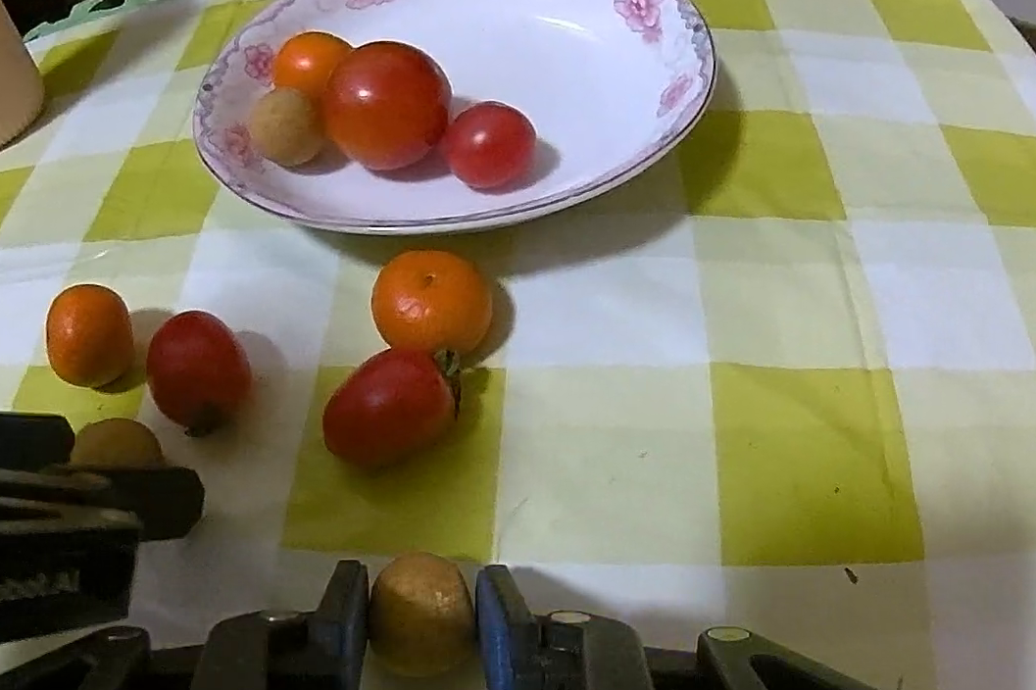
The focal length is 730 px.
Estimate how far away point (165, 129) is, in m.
0.29
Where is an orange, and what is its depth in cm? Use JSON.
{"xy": [429, 295], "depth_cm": 19.3}
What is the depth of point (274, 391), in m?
0.21
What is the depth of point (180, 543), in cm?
19.3
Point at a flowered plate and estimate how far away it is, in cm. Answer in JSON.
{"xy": [560, 29], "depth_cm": 26.3}
